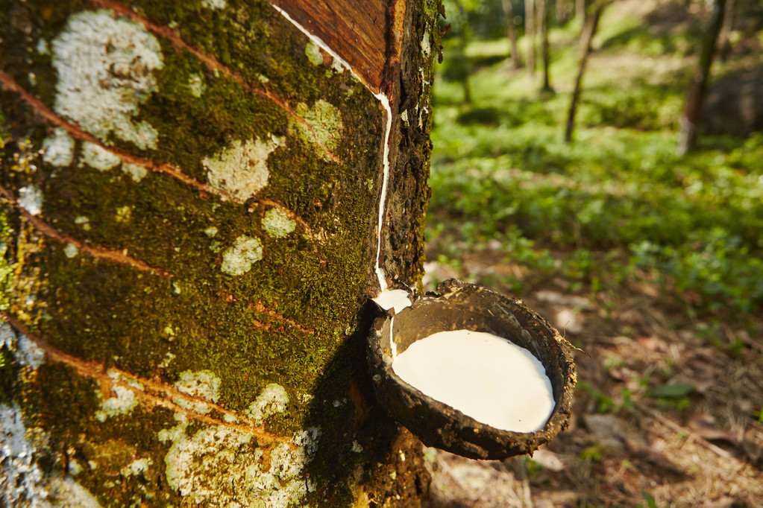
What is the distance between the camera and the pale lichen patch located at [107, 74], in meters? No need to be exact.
Approximately 0.25 m.
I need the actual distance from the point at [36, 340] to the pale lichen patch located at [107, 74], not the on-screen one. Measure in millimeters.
Approximately 149 mm.
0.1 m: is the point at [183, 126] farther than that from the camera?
Yes.
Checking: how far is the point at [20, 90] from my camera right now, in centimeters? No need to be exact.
Approximately 24 cm.
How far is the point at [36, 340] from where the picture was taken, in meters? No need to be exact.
Approximately 0.27 m.
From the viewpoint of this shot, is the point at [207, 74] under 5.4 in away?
No.
